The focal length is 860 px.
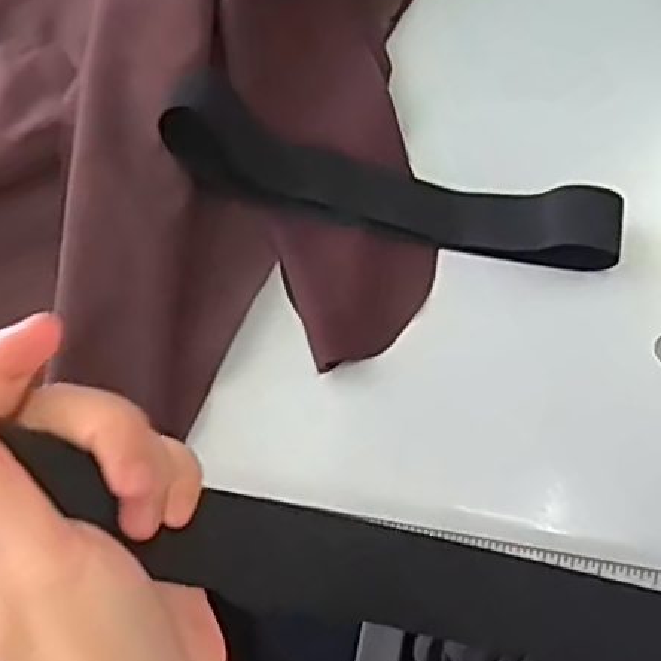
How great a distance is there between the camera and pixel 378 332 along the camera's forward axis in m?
0.425

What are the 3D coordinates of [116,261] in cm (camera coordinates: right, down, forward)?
(-10.0, -3.1, 42.7)

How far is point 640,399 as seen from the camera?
0.403 meters

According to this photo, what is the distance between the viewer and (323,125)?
1.572ft

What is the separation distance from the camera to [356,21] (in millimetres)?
509

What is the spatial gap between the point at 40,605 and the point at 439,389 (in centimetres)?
22.4

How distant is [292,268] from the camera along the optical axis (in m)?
0.442

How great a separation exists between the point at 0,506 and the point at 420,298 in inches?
9.61

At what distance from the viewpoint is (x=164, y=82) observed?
47.4 centimetres

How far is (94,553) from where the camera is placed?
0.248 metres

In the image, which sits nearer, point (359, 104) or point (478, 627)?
point (478, 627)

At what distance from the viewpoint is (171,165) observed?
449 mm

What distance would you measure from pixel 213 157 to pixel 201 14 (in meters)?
0.099

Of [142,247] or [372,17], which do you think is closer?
[142,247]

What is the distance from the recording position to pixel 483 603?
0.940 ft

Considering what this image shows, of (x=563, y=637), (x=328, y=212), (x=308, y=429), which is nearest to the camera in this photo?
(x=563, y=637)

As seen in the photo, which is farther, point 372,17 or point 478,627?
point 372,17

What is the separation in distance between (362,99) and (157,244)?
142 millimetres

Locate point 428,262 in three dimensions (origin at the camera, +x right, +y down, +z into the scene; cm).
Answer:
(5.1, -3.4, 44.6)

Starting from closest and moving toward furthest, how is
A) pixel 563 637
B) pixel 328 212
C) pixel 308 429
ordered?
1. pixel 563 637
2. pixel 308 429
3. pixel 328 212

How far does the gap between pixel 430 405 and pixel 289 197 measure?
129 mm

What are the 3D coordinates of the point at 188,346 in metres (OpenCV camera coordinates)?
(-0.068, 0.009, 0.429)

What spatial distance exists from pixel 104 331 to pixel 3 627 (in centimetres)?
19.6
